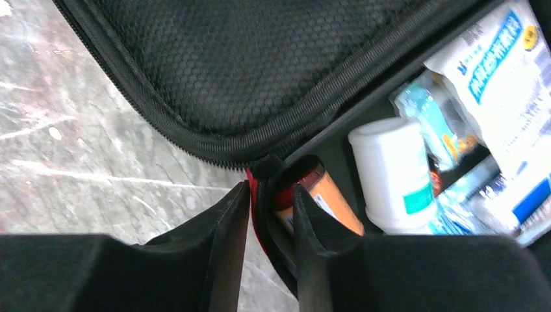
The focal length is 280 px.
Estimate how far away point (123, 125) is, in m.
0.189
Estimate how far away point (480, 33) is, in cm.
18.1
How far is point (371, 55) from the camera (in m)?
0.108
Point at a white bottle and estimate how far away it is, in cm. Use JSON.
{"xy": [393, 172], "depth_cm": 17.0}
